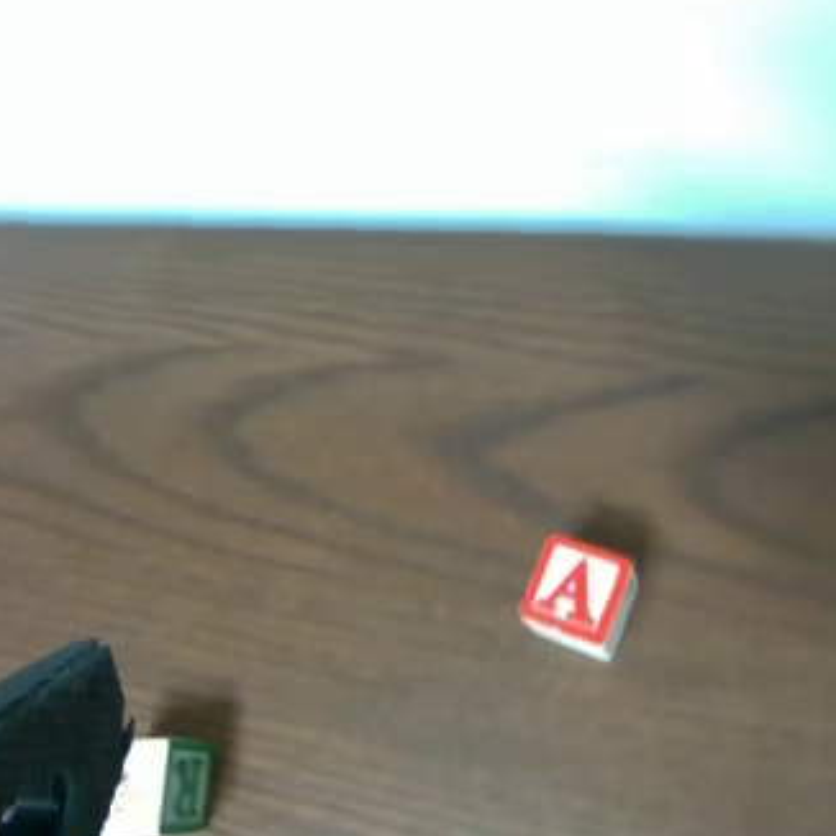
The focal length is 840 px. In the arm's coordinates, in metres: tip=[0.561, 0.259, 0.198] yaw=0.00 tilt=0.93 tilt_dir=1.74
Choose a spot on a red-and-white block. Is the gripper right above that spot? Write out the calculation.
Red-and-white block: at (580, 593)
Going straight down, the gripper lands at: (647, 789)
Offset right in the picture: about -0.015 m
Offset up in the picture: about 0.056 m
Picture right, in the arm's axes = (cos(yaw), sin(yaw)) = (cos(0.00), sin(0.00)) = (1.000, 0.000)
Picture up, in the arm's axes = (-sin(yaw), cos(yaw)) = (0.000, 1.000)
Move = offset right * picture right + offset up * picture up = -0.015 * (1.000, 0.000) + 0.056 * (0.000, 1.000) = (-0.015, 0.056) m
Target = tip + move = (0.561, 0.259) + (-0.015, 0.056) = (0.546, 0.315) m
Length of the move = sqrt((-0.015)^2 + 0.056^2) = 0.058 m
Lined up (within 0.02 m)? 0.058 >= 0.02, so no
